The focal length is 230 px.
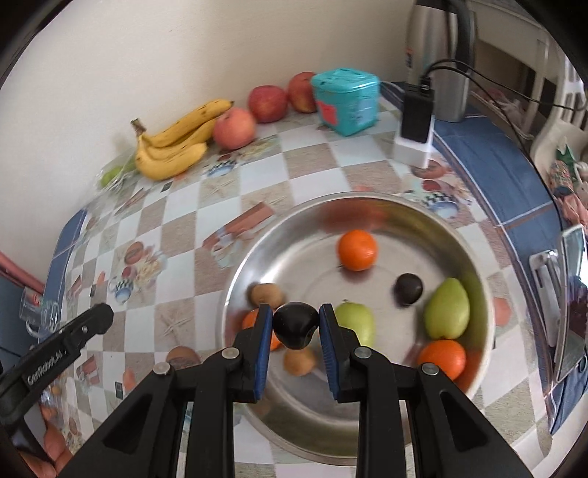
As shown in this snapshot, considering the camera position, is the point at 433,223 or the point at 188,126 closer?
the point at 433,223

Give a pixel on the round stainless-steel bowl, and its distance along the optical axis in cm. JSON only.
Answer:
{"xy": [371, 205], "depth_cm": 20.0}

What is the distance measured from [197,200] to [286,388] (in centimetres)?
26.4

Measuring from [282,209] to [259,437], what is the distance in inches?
9.36

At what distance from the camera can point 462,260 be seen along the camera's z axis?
0.156 m

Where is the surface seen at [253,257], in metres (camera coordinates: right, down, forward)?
(-0.036, 0.004, 0.202)

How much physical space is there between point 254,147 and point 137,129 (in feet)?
0.830

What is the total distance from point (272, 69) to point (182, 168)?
0.259 m

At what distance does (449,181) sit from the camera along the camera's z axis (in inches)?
8.68

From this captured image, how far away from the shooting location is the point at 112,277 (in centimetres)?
28.5

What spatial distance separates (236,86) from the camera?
0.350 metres

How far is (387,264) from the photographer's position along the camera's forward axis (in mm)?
198

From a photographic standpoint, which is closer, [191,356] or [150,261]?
[191,356]

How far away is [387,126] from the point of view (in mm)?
289

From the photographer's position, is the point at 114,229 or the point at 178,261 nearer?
the point at 178,261

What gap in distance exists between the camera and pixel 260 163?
0.300 metres

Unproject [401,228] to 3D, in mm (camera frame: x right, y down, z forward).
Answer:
(103, -23, 198)

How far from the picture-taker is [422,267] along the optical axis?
185 millimetres
